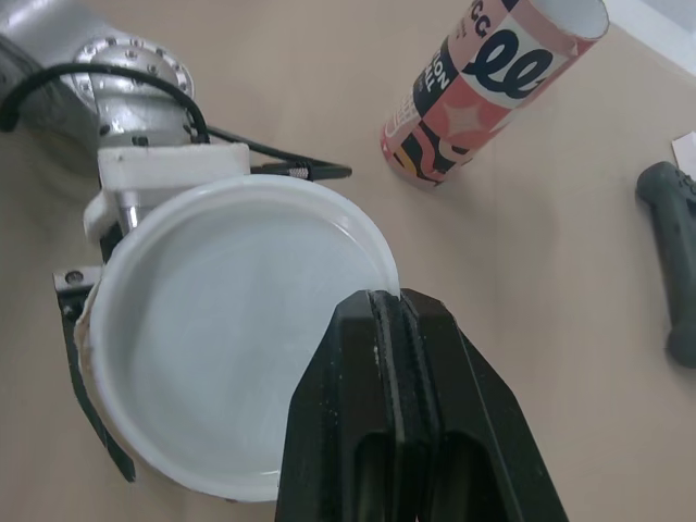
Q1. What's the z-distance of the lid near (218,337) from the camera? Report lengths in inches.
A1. 3.9 in.

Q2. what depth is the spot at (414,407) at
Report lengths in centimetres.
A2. 6.1 cm.

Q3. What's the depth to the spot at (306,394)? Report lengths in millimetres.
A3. 66 mm.

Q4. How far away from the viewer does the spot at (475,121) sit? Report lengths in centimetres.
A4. 27.1 cm.

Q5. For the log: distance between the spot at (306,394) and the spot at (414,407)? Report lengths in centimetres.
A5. 1.7 cm.

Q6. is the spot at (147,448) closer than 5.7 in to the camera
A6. Yes.

